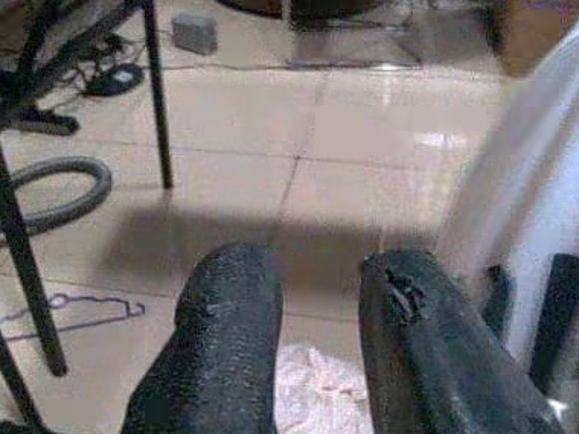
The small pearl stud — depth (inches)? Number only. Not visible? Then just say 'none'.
none
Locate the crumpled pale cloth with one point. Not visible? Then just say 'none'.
(319, 418)
